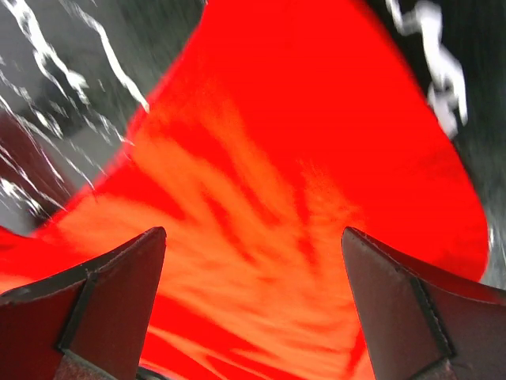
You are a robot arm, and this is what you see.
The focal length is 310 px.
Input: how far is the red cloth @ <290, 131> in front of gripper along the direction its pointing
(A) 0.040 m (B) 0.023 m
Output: (A) 0.040 m
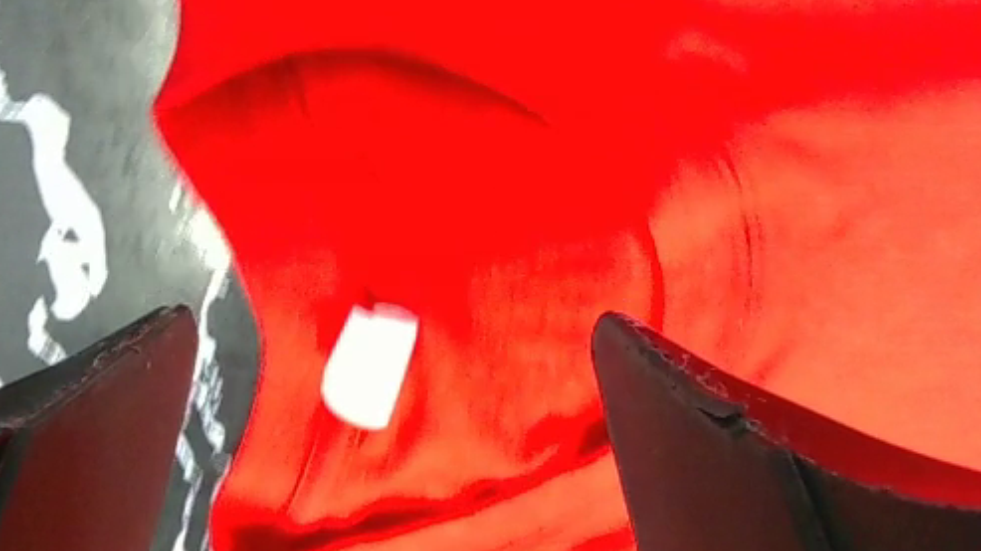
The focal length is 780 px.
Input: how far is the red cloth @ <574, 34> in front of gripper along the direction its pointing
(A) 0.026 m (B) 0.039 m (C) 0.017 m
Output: (B) 0.039 m
